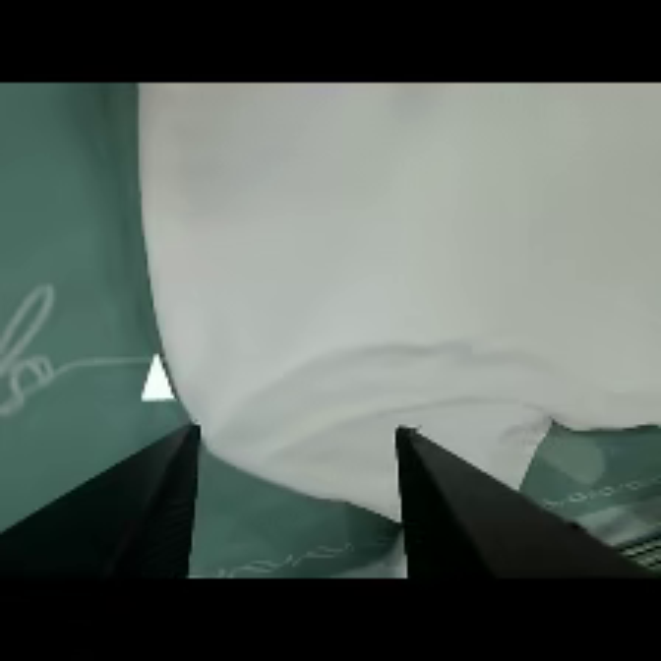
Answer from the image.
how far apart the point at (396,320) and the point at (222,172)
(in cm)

About 10.4 cm.

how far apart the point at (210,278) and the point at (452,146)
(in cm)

About 10.2 cm.

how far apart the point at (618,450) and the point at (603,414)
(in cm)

About 5.5 cm.

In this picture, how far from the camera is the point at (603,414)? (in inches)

About 16.7 in.

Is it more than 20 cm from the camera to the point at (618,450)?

Yes.

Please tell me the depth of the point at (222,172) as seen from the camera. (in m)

About 0.217 m.

